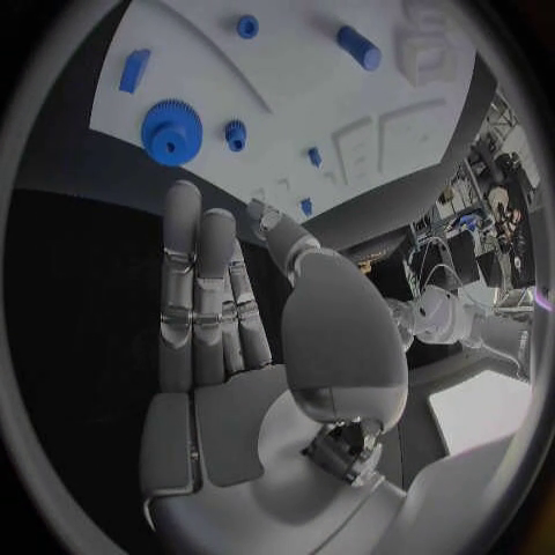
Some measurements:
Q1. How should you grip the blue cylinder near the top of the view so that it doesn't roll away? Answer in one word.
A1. Firmly.

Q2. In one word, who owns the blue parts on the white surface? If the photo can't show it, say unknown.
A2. Unknown.

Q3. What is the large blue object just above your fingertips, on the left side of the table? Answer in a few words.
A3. A blue toothed gear.

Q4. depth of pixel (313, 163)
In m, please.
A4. 0.174

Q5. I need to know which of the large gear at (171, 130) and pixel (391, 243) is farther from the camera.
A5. pixel (391, 243)

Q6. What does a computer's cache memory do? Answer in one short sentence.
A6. It keeps frequently used data close at hand so the processor can reach it quickly.

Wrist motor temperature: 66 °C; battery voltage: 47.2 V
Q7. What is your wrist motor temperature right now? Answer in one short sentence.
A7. My wrist motor temperature is 66 °C.

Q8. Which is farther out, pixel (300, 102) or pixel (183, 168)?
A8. pixel (183, 168)

